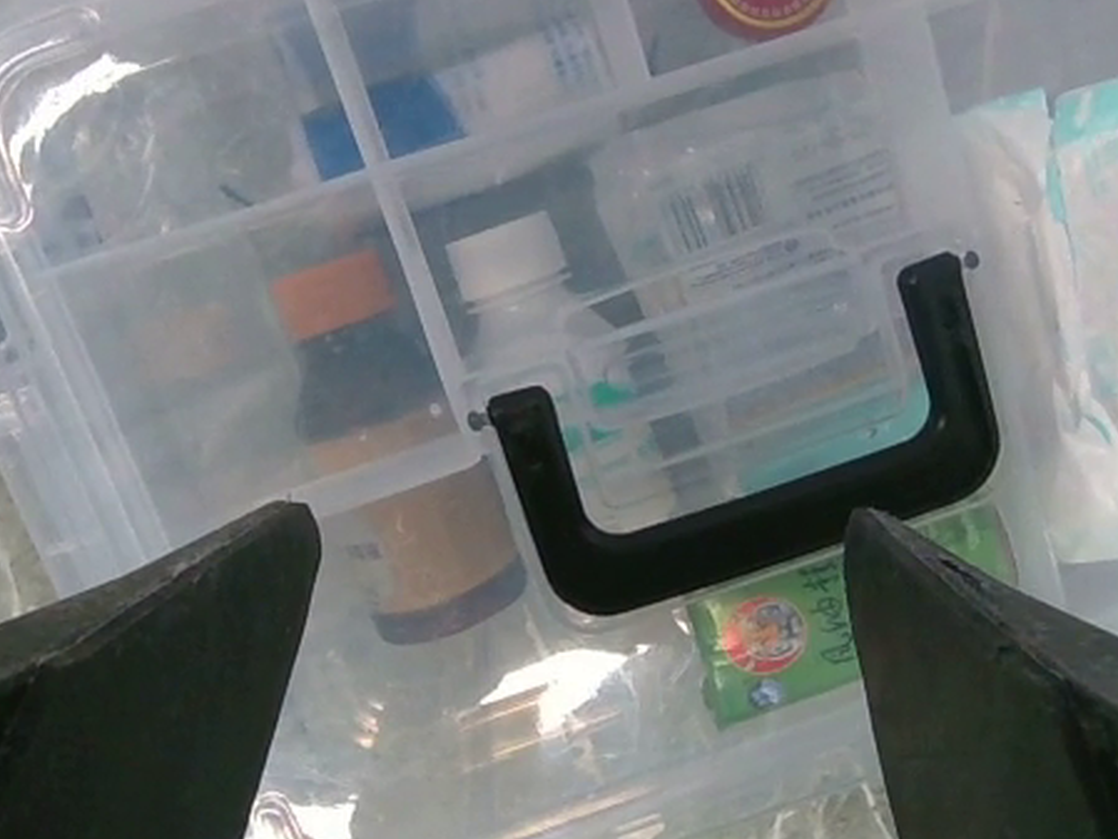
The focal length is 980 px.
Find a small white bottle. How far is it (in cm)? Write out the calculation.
Pixel: (509, 267)
Opposite edges: (477, 234), (645, 525)
Size in the image = √((645 - 477)² + (525 - 234)²) = 336 px
Physical size ≈ 5.4 cm
Distance = focal length · physical size / size in the image = 980 · 5.4 / 336 = 15.8 cm
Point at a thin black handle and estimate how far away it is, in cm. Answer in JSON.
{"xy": [598, 571], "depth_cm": 15.9}
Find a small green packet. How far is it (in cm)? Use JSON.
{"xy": [775, 638], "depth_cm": 17.3}
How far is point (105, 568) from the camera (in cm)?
15.3
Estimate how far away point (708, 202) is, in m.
0.155
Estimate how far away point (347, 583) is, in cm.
16.0
